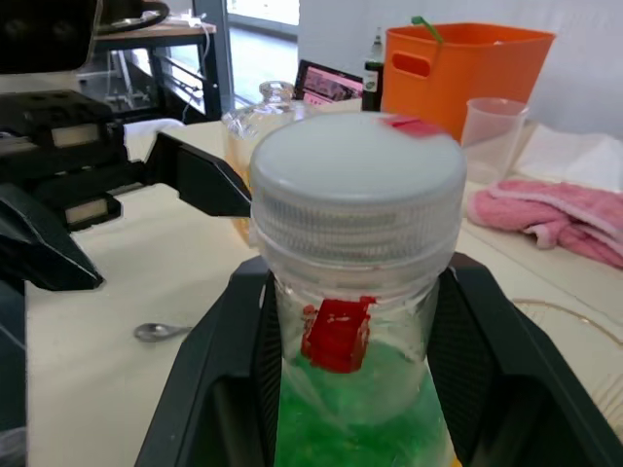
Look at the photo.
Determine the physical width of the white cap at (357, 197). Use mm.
35 mm
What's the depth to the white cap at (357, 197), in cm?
5.6 cm
